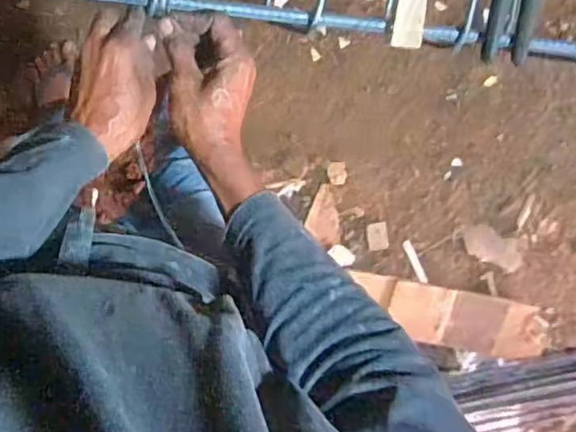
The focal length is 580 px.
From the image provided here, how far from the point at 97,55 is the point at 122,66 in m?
0.023

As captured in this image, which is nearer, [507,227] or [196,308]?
[196,308]

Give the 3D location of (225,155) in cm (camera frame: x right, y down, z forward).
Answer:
(-5.6, -5.4, 49.5)

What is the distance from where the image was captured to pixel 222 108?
488 millimetres

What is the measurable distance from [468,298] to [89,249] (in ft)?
4.111

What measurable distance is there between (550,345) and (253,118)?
0.985 meters

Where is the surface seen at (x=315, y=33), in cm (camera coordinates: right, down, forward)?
(5.8, -41.6, 128.6)

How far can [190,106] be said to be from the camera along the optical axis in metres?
0.484

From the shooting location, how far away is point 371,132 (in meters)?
1.424

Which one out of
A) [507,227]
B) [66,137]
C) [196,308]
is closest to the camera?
[196,308]

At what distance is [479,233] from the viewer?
1556mm

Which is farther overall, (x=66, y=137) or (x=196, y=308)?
(x=66, y=137)

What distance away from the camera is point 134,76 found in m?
0.471

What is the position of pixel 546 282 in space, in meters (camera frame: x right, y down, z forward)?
(0.621, 0.144, 1.631)

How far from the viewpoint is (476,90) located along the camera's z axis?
4.656 feet

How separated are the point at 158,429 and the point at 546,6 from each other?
1495 millimetres

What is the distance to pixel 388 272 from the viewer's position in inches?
59.47

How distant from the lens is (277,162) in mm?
1367

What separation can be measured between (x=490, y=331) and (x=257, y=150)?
2.414 feet

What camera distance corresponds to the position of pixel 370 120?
4.613 feet

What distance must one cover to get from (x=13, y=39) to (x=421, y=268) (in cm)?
110.3

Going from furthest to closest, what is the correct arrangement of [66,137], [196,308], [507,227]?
[507,227]
[66,137]
[196,308]
